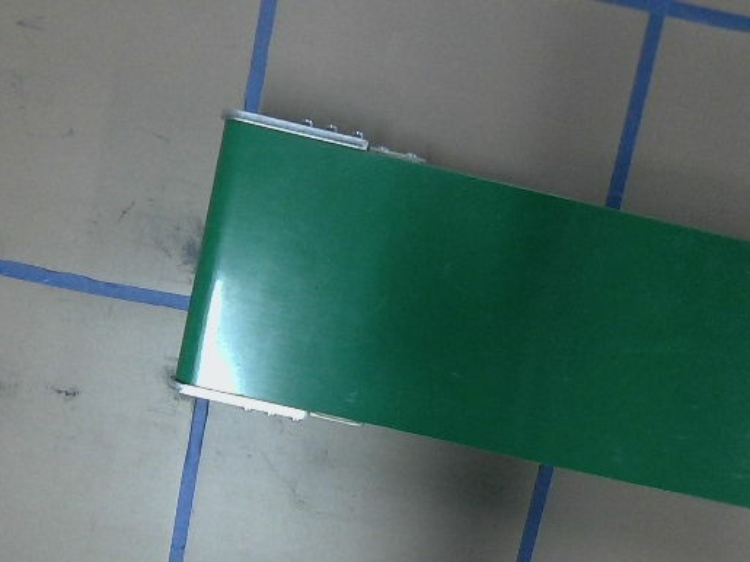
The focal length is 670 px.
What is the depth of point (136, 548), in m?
0.477
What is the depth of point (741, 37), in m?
0.427
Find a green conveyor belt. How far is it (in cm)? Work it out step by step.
Location: (379, 290)
Endpoints: (487, 448), (543, 194)
Span in pixels = √((543 − 487)² + (448 − 194)²) = 260 px
Physical span ≈ 14.7 cm
Distance = focal length × physical span / span in pixels = 670 × 14.7 / 260 = 37.9 cm
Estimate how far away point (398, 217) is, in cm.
37.6
